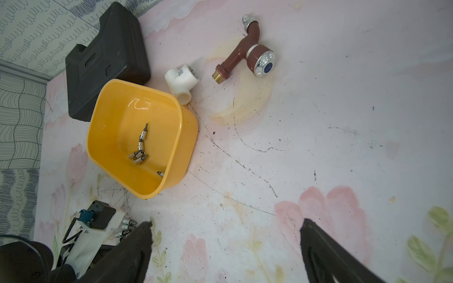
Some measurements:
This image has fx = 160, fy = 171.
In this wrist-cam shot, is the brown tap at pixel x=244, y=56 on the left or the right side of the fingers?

Right.

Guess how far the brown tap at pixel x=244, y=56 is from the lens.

10.0 inches.

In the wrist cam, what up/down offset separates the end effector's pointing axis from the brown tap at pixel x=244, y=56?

Up: 3.3 inches.

